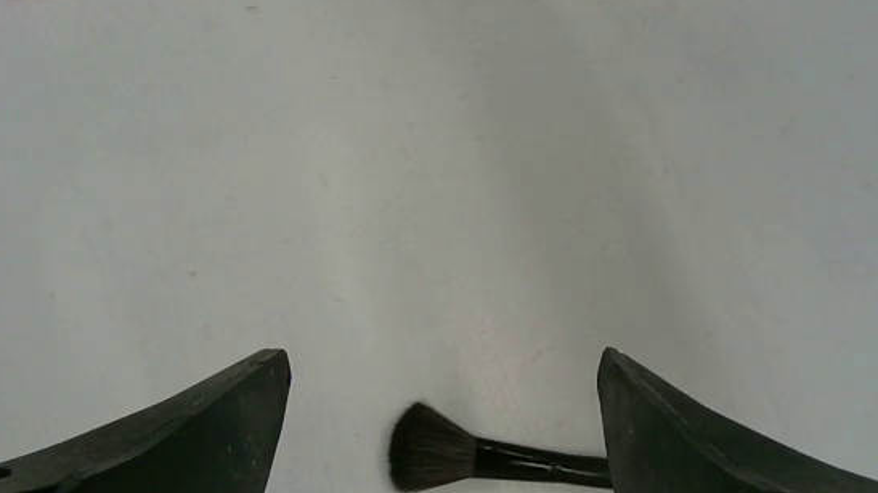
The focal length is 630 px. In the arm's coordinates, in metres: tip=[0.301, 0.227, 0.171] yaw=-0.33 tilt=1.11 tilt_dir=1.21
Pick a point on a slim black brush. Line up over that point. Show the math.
Slim black brush: at (434, 453)
Going straight down, the gripper lands at: (435, 403)
Gap right in the picture: about 0.000 m
Gap up in the picture: about -0.023 m
Picture right, in the arm's axes = (cos(yaw), sin(yaw)) = (cos(-0.33), sin(-0.33)) = (0.946, -0.324)
Picture up, in the arm's axes = (-sin(yaw), cos(yaw)) = (0.324, 0.946)
Move = gap right * picture right + gap up * picture up = 0.000 * (0.946, -0.324) + (-0.023) * (0.324, 0.946) = (-0.007, -0.022) m
Target = tip + move = (0.301, 0.227) + (-0.007, -0.022) = (0.294, 0.205) m
Length of the move = sqrt((-0.007)^2 + (-0.022)^2) = 0.023 m
Already lined up (within 0.02 m)? 0.023 >= 0.02, so no
